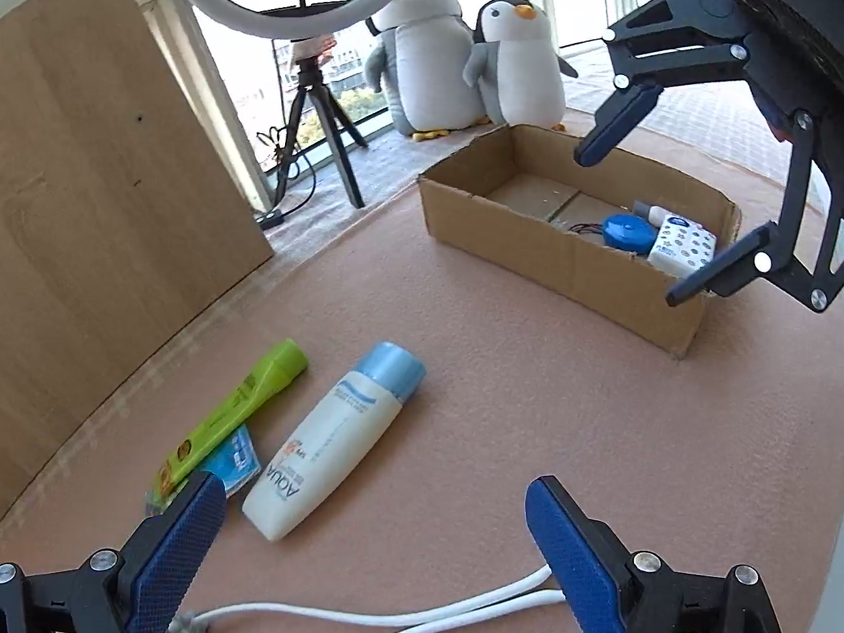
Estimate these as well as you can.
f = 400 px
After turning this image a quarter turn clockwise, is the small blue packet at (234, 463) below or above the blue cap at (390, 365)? Above.
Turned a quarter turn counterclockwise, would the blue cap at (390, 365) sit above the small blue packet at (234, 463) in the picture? Yes.
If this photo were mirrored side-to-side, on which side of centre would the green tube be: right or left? Right.
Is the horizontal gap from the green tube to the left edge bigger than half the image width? No.
